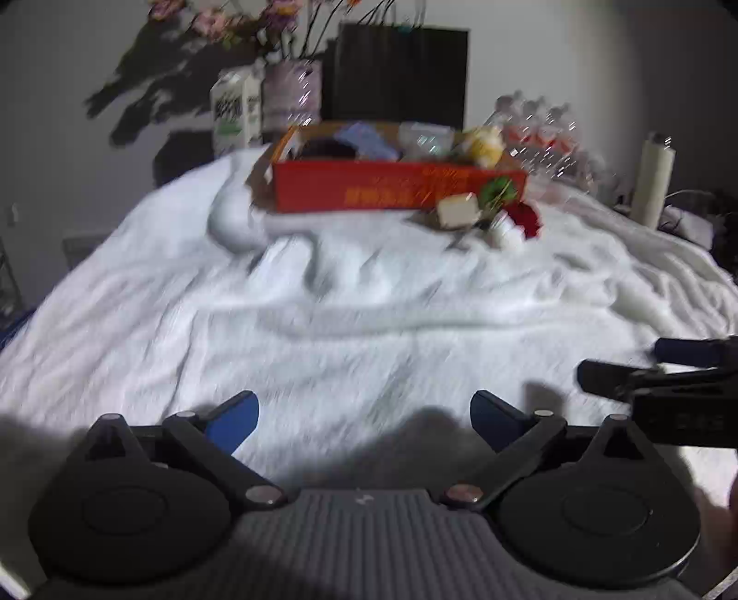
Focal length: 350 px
pixel (x=158, y=109) distance from lens	652 millimetres
pixel (x=413, y=183) distance from lens	394 millimetres
pixel (x=282, y=371) distance from lens	191 millimetres
pixel (x=276, y=431) distance from lens	156 millimetres
